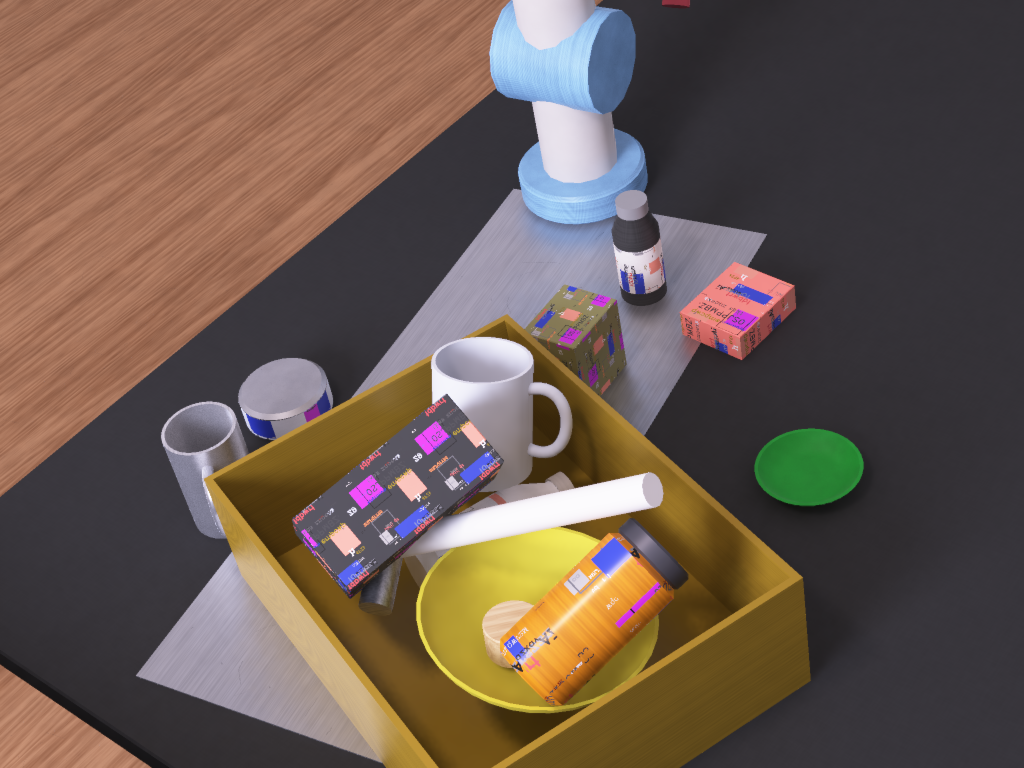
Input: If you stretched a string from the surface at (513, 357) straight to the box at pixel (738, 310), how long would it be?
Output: roughly 0.26 m
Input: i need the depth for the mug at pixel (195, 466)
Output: Maybe 1.52 m.
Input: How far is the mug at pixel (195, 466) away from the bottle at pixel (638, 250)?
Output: 0.46 m
